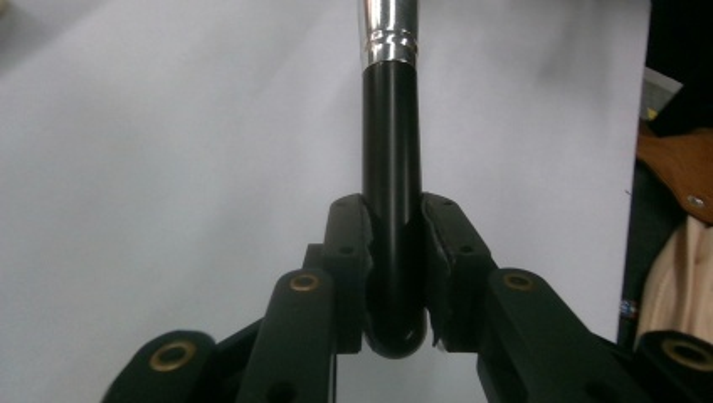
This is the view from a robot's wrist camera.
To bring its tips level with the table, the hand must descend 4.6 centimeters.
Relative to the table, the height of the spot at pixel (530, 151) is 0.0 centimeters.
